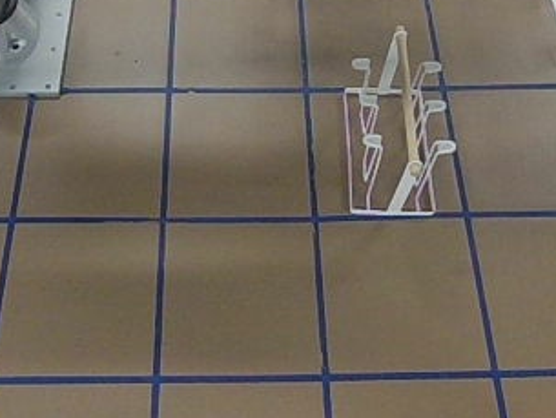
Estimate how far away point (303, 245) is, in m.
1.04
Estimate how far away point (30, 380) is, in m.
0.95
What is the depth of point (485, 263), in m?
1.03
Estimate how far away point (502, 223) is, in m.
1.05
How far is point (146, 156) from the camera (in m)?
1.12
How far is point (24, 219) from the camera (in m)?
1.06
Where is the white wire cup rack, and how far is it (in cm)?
(392, 152), 111.5 cm
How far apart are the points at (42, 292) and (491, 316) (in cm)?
66.3
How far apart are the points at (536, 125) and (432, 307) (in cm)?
37.7
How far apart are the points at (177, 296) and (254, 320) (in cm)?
11.9
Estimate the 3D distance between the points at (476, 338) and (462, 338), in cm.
2.1
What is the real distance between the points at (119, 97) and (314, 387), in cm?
57.0
